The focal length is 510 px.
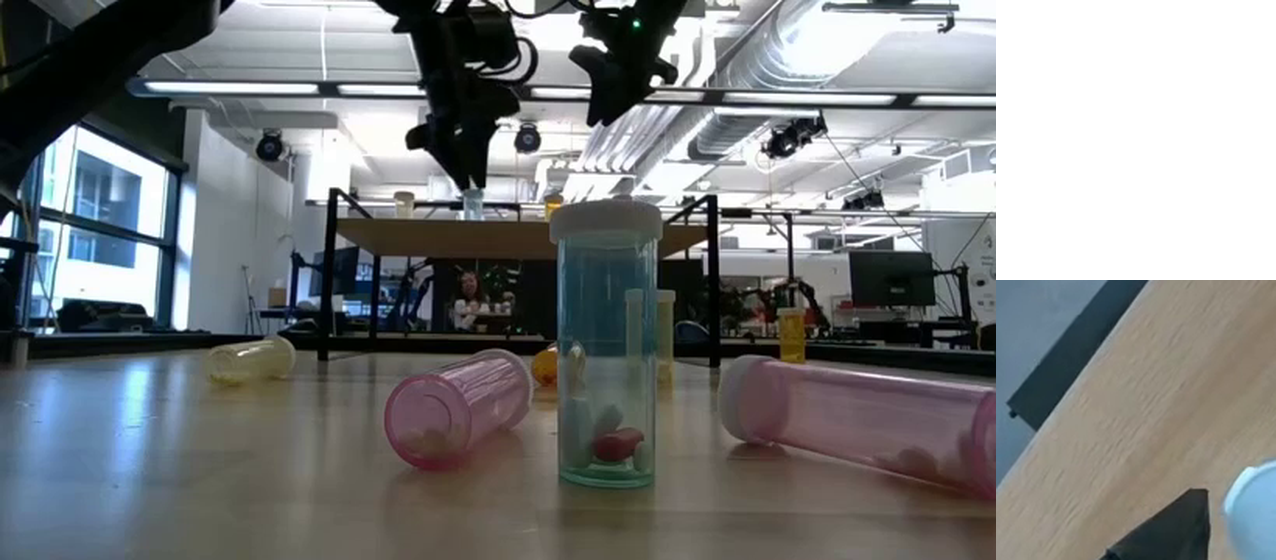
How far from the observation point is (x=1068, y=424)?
0.19 m

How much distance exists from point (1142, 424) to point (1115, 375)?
0.02m

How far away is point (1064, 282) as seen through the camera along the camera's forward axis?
924mm

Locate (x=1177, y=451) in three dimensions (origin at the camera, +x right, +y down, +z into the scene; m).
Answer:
(0.014, 0.011, 0.174)

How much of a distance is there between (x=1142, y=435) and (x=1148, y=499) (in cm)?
2.2

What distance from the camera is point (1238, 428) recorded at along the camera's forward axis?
168mm

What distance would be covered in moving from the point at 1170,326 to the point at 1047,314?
784 millimetres

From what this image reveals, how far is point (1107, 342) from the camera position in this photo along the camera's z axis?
0.608 ft

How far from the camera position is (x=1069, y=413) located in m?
0.19

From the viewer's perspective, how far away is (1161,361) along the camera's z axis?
7.00 inches

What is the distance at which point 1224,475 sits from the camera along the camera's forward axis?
0.554 ft

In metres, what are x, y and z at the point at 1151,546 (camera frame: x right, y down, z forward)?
(0.003, 0.019, 0.077)

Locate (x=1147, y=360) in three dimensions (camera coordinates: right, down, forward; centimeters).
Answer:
(0.5, -2.1, 17.9)

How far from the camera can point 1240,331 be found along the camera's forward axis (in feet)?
0.56

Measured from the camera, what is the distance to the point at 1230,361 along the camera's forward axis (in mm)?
170
